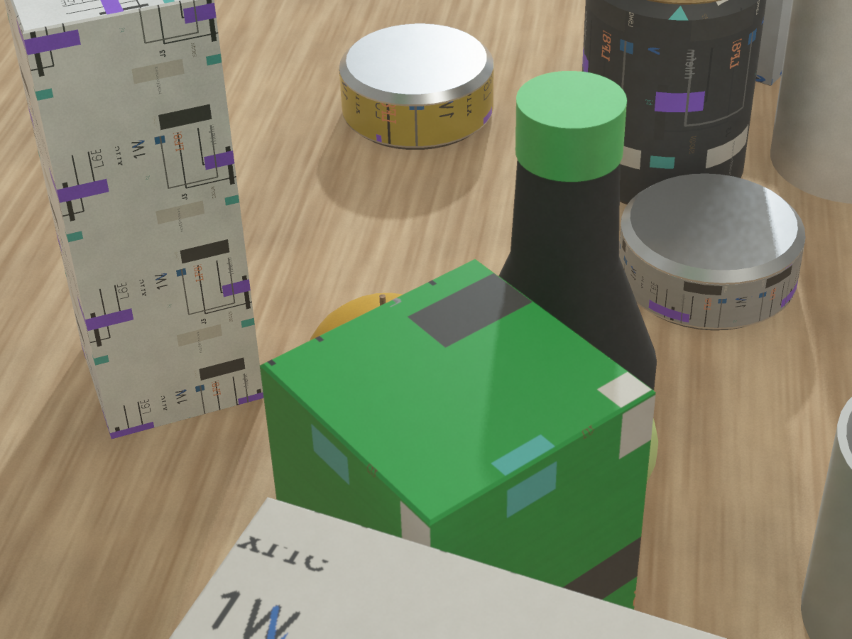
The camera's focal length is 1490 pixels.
The camera sees the can at (417, 86) at a depth of 79.3 cm.
The distance from pixel (780, 29) to the can at (417, 86) is 20.9 cm.
Measured from the camera, pixel (2, 242) is 75.3 cm away.
Measured from the camera, pixel (295, 547) is 30.9 cm away.
